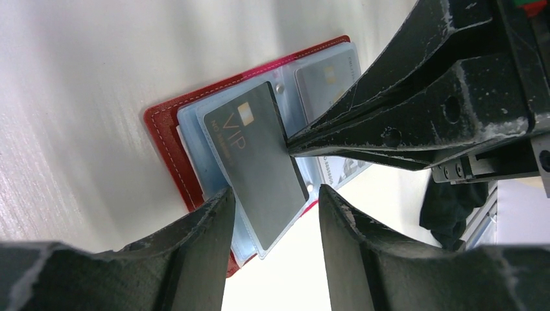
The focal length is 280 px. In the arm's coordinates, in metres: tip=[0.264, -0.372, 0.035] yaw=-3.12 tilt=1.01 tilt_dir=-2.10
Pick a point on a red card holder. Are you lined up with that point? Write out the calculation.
Red card holder: pixel (159, 116)
Going straight down, the gripper lands at: (257, 187)
Offset right in the picture ~ -0.051 m
Offset up in the picture ~ 0.039 m
Picture right, in the arm's axes = (cos(yaw), sin(yaw)) = (cos(-3.12), sin(-3.12)) = (-1.000, -0.022)
Picture up, in the arm's axes = (-sin(yaw), cos(yaw)) = (0.022, -1.000)
Move = offset right * picture right + offset up * picture up = -0.051 * (-1.000, -0.022) + 0.039 * (0.022, -1.000) = (0.052, -0.038) m
Target = tip + move = (0.264, -0.372) + (0.052, -0.038) = (0.316, -0.410) m
Distance to move = sqrt(0.052**2 + (-0.038)**2) = 0.064 m
Lined up (within 0.02 m)? 0.064 >= 0.02, so no
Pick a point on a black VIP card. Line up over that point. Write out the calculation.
Black VIP card: pixel (243, 123)
Going straight down, the gripper lands at: (257, 187)
Offset right in the picture ~ -0.009 m
Offset up in the picture ~ 0.036 m
Picture right, in the arm's axes = (cos(yaw), sin(yaw)) = (cos(-3.12), sin(-3.12)) = (-1.000, -0.022)
Picture up, in the arm's axes = (-sin(yaw), cos(yaw)) = (0.022, -1.000)
Move = offset right * picture right + offset up * picture up = -0.009 * (-1.000, -0.022) + 0.036 * (0.022, -1.000) = (0.010, -0.036) m
Target = tip + move = (0.264, -0.372) + (0.010, -0.036) = (0.274, -0.408) m
Distance to move = sqrt(0.010**2 + (-0.036)**2) = 0.037 m
Lined up before the move (within 0.02 m)? 0.037 >= 0.02, so no
